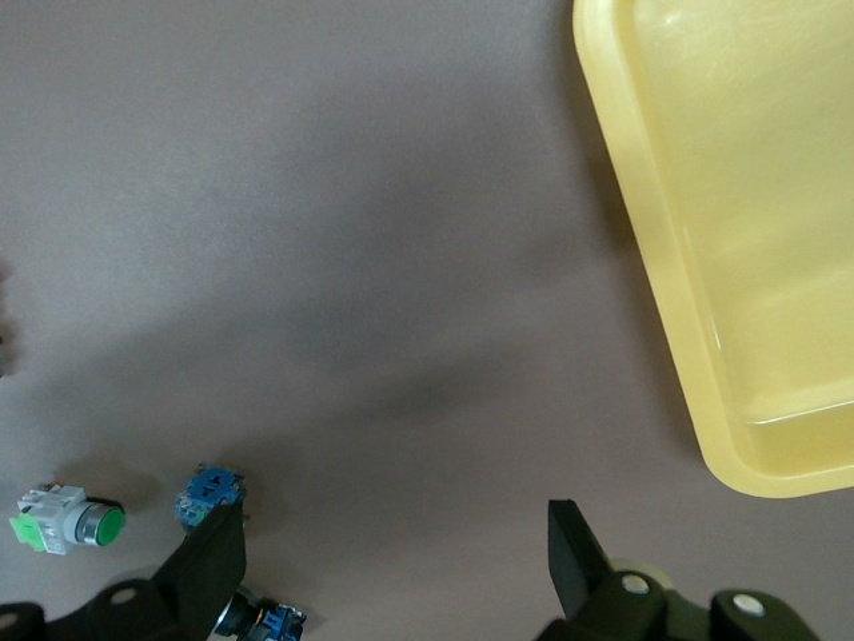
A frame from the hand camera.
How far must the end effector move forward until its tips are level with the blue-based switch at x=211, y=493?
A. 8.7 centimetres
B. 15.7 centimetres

B

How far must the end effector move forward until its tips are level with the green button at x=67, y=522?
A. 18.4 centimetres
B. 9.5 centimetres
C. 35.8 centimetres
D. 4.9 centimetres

A

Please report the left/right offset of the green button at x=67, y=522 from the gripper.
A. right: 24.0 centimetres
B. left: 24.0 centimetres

B

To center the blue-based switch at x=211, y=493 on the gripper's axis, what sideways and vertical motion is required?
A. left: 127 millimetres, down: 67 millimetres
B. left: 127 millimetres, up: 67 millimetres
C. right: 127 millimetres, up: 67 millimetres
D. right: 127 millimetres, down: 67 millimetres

A

